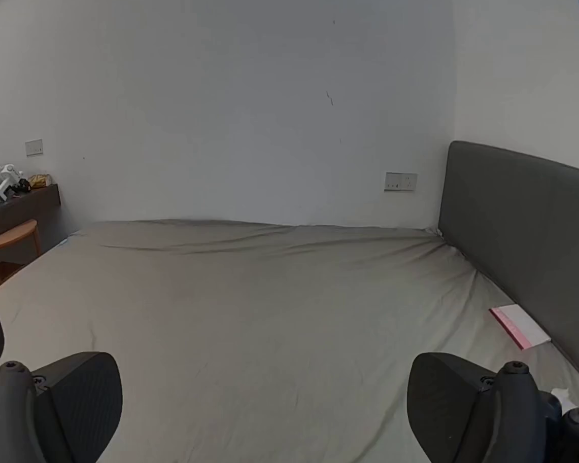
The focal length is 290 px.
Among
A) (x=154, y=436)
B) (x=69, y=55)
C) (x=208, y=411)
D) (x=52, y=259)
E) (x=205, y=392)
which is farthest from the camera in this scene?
(x=69, y=55)

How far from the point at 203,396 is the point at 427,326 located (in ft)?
2.10

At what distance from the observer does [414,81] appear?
1236 mm

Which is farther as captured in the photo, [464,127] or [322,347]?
[464,127]

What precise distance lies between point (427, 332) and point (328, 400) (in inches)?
14.84

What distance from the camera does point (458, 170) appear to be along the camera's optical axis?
123.7 centimetres

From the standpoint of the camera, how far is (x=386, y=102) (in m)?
1.28

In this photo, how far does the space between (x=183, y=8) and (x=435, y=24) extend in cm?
128.6

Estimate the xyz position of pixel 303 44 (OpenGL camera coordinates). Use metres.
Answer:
(0.080, 0.885, -1.179)

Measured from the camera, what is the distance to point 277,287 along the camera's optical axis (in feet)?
3.16

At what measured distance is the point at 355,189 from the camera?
1.44 meters

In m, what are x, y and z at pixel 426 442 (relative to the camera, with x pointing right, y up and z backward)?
(0.047, -0.070, -0.072)

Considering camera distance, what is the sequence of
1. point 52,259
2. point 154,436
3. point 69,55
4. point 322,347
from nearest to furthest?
point 154,436 → point 322,347 → point 52,259 → point 69,55

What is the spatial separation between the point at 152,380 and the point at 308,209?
1.11 m

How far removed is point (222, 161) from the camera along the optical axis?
1.38 meters

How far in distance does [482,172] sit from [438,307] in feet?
2.06

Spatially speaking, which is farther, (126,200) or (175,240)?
(126,200)

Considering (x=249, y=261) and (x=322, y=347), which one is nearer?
(x=322, y=347)

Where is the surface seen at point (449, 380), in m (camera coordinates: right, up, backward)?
(0.051, -0.046, -0.074)

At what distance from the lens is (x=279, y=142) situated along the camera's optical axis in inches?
53.29

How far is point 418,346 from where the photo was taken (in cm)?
69.4

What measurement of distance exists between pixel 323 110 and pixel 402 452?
133.1 cm

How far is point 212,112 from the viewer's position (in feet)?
4.24
